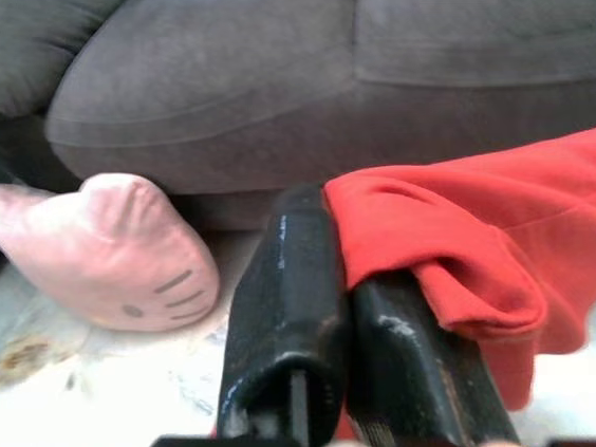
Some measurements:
[request] Check which of the surface at (589,185) and the surface at (509,66) is farther from the camera.
[reply] The surface at (509,66)
[request] the depth at the surface at (100,70)? I need it in metres.
[reply] 0.624 m
[request] What's the camera depth reading for the surface at (374,247)? I need it in metres.
[reply] 0.063 m
